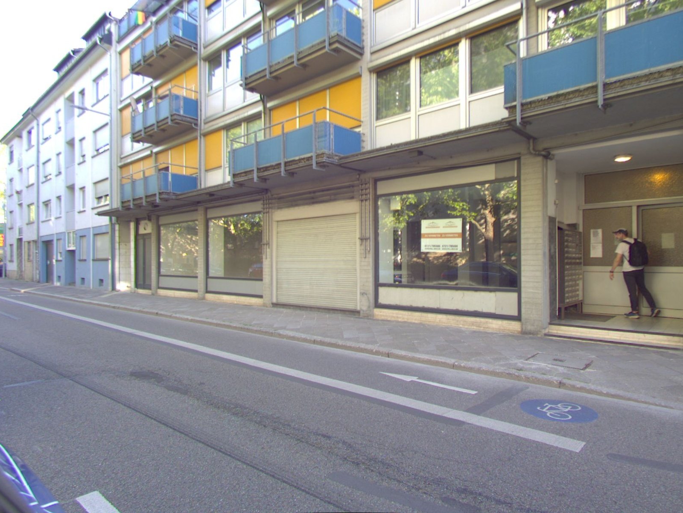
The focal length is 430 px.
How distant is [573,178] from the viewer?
9393 millimetres

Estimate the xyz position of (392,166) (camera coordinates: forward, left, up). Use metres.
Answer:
(9.90, -1.20, 2.05)

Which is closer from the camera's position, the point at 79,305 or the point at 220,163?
the point at 220,163

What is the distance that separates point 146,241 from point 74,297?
4697 millimetres

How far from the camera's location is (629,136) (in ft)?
22.9

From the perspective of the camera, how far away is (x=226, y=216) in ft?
49.1

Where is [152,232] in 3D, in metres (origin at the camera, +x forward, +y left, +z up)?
(18.76, 8.20, 1.01)

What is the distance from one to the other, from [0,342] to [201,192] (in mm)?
6851

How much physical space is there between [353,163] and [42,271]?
3157 centimetres

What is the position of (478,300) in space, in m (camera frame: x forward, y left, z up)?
(8.61, -2.81, -0.87)

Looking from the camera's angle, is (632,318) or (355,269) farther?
(355,269)

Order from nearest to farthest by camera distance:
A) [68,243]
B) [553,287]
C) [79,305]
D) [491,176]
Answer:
[553,287]
[491,176]
[79,305]
[68,243]

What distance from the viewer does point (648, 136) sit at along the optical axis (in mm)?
6759

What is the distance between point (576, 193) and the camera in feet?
30.6

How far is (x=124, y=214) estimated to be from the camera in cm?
1976

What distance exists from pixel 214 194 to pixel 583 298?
36.1 ft

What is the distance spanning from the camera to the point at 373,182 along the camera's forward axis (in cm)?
1049

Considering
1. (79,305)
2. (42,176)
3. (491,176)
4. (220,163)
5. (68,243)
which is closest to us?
(491,176)

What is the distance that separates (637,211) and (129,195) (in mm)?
16806

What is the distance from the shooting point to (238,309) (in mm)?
13200

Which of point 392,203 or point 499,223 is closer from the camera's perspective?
point 392,203

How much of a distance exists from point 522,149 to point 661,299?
424 centimetres

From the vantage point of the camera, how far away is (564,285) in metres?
8.22
